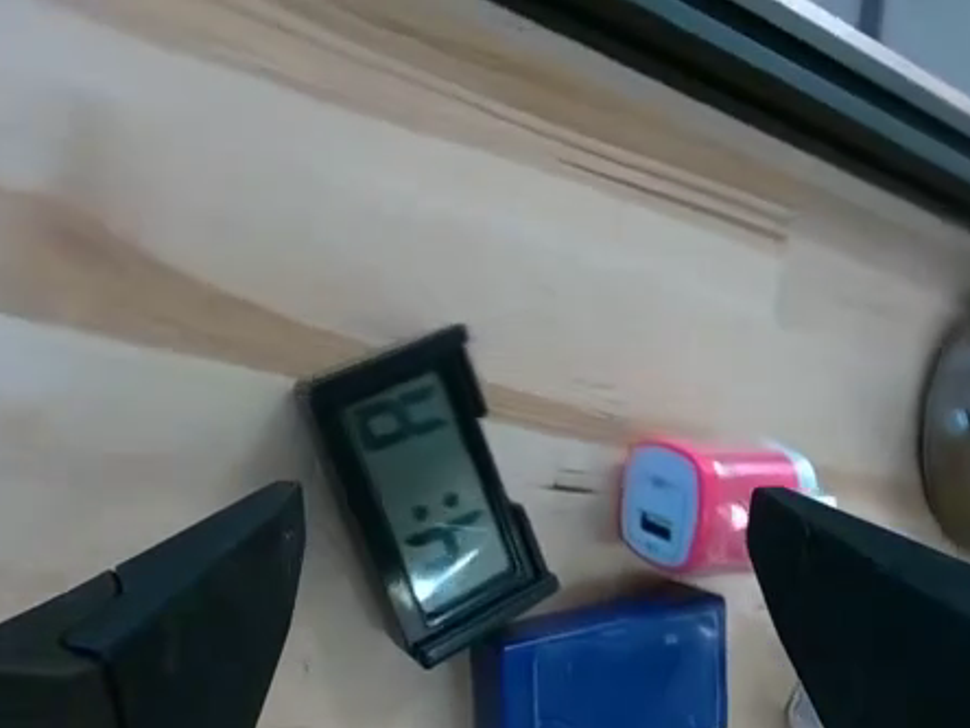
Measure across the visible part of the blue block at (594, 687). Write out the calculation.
Actual size ≈ 6.3 cm
Endpoints: (475, 721), (726, 651)
Apparent size = √((726 - 475)² + (721 - 651)²) = 261 px
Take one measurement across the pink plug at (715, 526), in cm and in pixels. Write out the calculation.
Actual size ≈ 2.9 cm
Endpoints: (712, 573), (721, 446)
Apparent size = √((721 - 712)² + (573 - 446)²) = 127 px
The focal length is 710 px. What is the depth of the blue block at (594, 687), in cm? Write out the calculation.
Depth = focal length · actual size / apparent size = 710 · 6.3 / 261 = 17.1 cm
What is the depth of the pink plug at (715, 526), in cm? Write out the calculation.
Depth = focal length · actual size / apparent size = 710 · 2.9 / 127 = 16.2 cm
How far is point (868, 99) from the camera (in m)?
0.197
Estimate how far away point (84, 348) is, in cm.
13.1
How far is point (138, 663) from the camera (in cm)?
6.2
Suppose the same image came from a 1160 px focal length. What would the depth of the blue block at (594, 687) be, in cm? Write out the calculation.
Depth = focal length · actual size / apparent size = 1160 · 6.3 / 261 = 28.0 cm
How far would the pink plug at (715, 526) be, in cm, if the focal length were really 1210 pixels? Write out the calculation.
Depth = focal length · actual size / apparent size = 1210 · 2.9 / 127 = 27.6 cm
